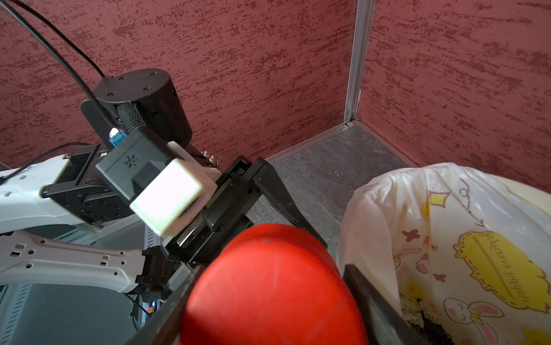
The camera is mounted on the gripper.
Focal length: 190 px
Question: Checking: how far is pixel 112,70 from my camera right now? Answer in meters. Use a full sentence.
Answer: In this image, the depth of pixel 112,70 is roughly 0.426 meters.

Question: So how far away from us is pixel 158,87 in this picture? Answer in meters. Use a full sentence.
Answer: The camera is separated from pixel 158,87 by 0.151 meters.

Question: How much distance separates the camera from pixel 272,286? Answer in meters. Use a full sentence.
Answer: Pixel 272,286 is at a depth of 0.065 meters.

